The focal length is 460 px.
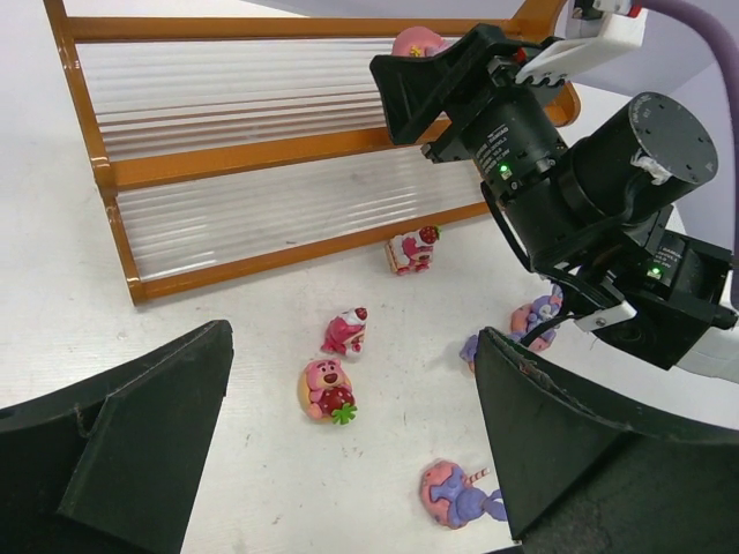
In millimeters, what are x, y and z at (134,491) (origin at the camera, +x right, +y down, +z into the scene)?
(-46, 41, 88)

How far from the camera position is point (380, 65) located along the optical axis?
34.3 cm

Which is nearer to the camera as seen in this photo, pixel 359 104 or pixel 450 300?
pixel 359 104

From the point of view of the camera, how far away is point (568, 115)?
1.669ft

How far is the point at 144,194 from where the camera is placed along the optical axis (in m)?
0.466

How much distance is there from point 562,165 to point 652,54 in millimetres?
742

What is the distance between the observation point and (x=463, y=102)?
0.974 feet

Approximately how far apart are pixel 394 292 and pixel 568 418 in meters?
0.458

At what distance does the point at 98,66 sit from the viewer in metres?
0.333

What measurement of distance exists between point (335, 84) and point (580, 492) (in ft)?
1.328

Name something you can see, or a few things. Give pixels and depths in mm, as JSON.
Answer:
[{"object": "red toy", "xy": [345, 331], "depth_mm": 444}, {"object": "bear", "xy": [327, 389], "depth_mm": 432}, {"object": "small toy", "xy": [412, 249], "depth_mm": 514}]

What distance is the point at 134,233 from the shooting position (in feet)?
1.476

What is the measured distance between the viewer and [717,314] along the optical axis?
0.848 feet

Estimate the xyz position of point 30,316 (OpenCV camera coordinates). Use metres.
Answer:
(-0.296, 0.031, 0.395)

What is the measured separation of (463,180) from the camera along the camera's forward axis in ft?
2.090

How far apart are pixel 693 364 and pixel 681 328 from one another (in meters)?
0.032

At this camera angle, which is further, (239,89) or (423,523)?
(423,523)

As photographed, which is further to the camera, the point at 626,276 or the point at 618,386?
the point at 618,386
